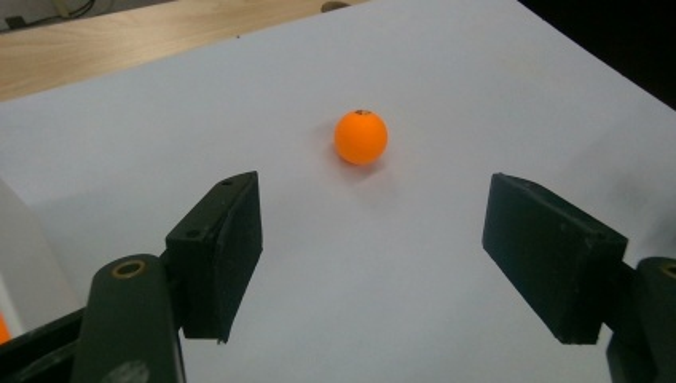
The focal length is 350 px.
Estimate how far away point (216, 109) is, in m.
0.27
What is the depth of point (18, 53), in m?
0.29
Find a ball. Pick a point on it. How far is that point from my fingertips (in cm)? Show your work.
Where the fingertips would meet: pixel (368, 197), depth: about 11.2 cm
Ball: pixel (362, 139), depth: about 24.7 cm
Ahead = object depth - fingertip depth = 24.7 - 11.2 = 13.5 cm
Right of the fingertips: about 0.8 cm
Down from the fingertips: about -3.9 cm
Distance = sqrt(ahead^2 + right^2 + down^2) = sqrt(13.5^2 + 0.8^2 + (-3.9)^2) = 14.1 cm
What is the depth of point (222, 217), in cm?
7.7
